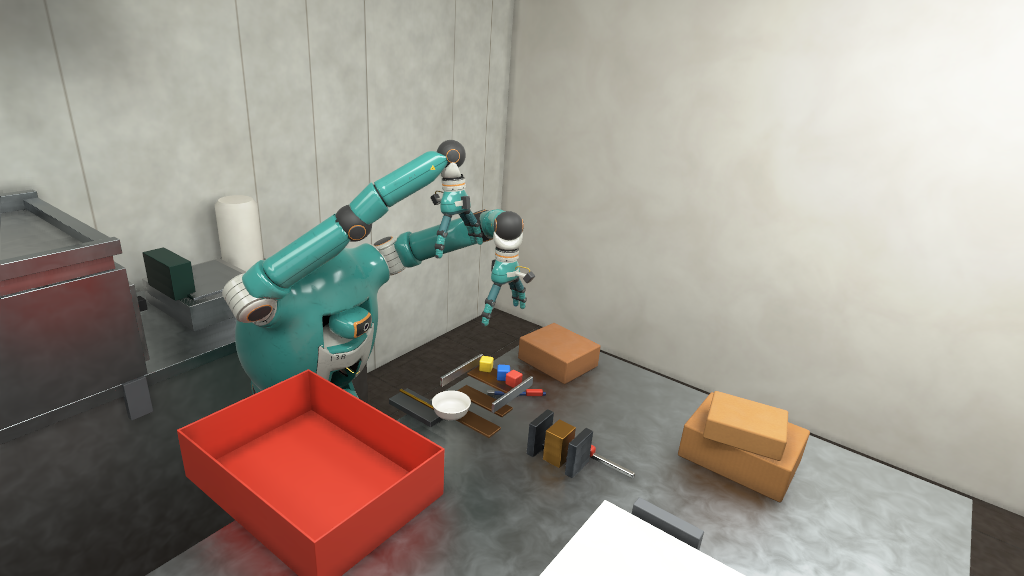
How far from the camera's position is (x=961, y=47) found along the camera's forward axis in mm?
2313

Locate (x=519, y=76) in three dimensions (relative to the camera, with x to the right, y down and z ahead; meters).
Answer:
(0.044, -1.247, 3.533)

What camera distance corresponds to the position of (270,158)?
8.130 feet

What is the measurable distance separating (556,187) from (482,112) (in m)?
0.616

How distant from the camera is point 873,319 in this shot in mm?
2777

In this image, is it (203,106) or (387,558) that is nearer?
(387,558)

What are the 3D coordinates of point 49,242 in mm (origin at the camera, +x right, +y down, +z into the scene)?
(-1237, -122, 1604)

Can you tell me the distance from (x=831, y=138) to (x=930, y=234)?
577 millimetres

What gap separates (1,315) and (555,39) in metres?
2.802

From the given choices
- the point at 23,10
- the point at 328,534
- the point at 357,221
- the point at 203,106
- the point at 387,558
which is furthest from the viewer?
the point at 203,106

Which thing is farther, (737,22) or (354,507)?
(737,22)

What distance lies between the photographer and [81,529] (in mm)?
1706

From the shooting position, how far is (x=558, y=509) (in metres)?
1.348

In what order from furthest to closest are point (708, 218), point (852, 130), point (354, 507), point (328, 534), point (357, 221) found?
point (708, 218) > point (852, 130) > point (357, 221) > point (354, 507) > point (328, 534)

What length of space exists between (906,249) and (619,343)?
5.169 ft

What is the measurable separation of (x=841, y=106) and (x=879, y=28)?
321mm

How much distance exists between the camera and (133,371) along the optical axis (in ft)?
5.521

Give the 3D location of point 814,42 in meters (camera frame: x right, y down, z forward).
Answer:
(1.311, -1.064, 2.597)

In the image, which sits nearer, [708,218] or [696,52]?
[696,52]

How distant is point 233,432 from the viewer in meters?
1.428

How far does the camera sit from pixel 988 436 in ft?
8.655

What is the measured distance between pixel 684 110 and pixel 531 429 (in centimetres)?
214.1

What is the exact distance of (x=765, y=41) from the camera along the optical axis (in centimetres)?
270.9
